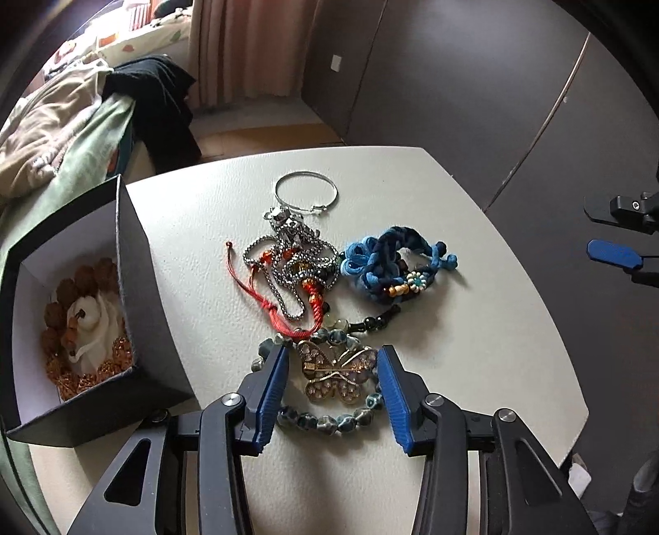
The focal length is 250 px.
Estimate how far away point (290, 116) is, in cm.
116.7
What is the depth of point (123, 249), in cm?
7.9
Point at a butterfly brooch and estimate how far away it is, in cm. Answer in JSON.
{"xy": [340, 376], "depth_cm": 12.4}
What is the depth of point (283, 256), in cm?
15.2
